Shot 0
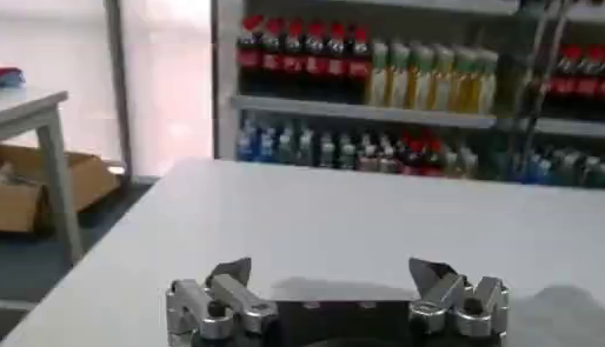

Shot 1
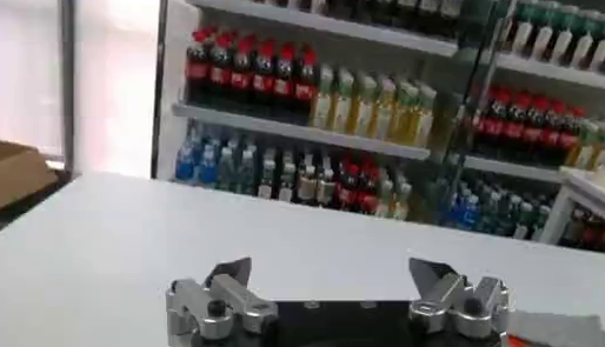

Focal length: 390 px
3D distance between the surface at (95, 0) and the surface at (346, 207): 1.46 meters
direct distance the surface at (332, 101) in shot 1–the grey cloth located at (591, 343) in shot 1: 1.03 meters
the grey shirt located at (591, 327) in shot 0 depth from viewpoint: 0.31 meters
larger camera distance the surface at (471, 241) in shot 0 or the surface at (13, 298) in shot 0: the surface at (13, 298) in shot 0
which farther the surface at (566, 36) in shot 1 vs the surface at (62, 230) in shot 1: the surface at (566, 36) in shot 1
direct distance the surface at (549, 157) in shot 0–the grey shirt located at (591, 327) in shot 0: 1.29 meters
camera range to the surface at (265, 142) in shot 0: 1.36 meters
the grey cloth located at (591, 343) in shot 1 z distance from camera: 0.40 meters
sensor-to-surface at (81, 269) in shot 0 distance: 0.33 meters
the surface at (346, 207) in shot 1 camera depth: 1.42 meters
